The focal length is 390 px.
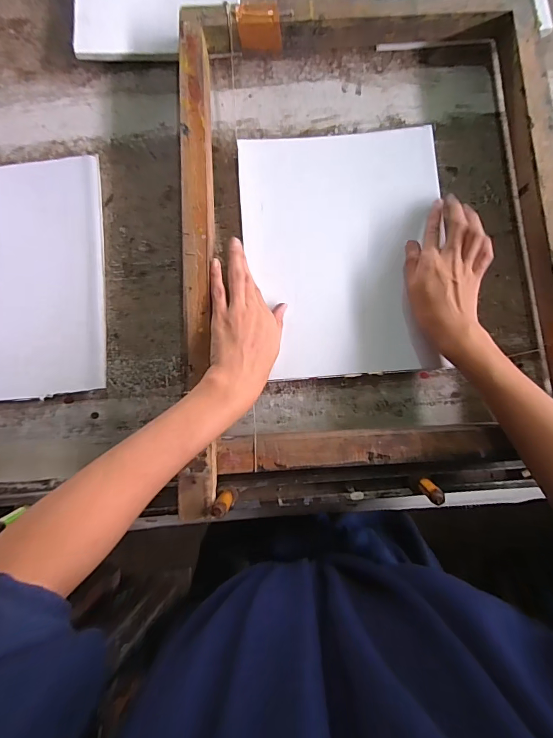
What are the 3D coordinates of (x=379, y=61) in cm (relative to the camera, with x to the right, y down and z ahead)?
(12.7, -38.0, 42.3)

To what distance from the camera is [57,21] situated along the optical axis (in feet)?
1.441

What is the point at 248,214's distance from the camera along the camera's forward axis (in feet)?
1.368

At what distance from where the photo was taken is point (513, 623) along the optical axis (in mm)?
229

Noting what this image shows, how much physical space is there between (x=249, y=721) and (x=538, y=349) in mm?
404

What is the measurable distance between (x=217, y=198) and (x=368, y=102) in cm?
22.0

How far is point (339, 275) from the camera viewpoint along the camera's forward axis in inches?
16.19

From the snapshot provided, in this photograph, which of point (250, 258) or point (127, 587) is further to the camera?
point (127, 587)

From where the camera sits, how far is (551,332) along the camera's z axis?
38.4 centimetres

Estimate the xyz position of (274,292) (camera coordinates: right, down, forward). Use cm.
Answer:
(-0.2, -8.8, 41.9)

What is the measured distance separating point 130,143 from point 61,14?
205 mm

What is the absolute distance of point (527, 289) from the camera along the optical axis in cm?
40.8

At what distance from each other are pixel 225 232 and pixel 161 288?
97 mm

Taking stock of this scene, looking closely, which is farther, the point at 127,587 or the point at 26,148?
the point at 127,587

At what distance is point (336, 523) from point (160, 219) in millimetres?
403

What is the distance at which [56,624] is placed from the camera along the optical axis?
0.786ft

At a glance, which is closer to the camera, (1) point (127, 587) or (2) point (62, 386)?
(2) point (62, 386)

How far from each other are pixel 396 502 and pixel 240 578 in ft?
0.609

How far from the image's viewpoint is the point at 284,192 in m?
0.417

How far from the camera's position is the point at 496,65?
0.408 metres

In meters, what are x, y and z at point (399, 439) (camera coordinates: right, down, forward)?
(0.116, 0.062, 0.373)
